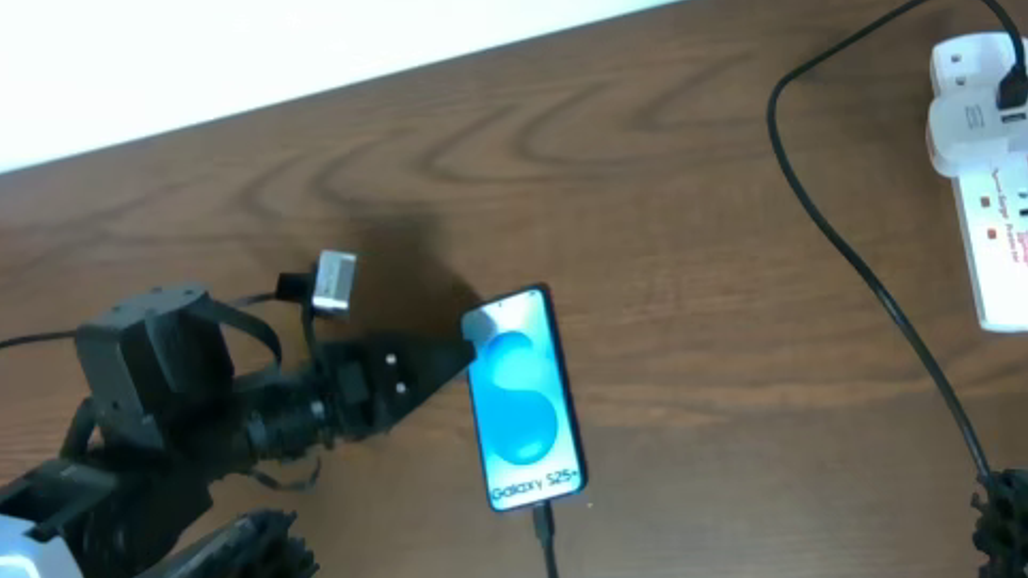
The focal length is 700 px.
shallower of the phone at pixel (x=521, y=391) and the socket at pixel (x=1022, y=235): the socket
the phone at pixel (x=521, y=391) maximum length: 6.1 in
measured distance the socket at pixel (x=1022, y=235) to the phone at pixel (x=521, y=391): 14.0 in
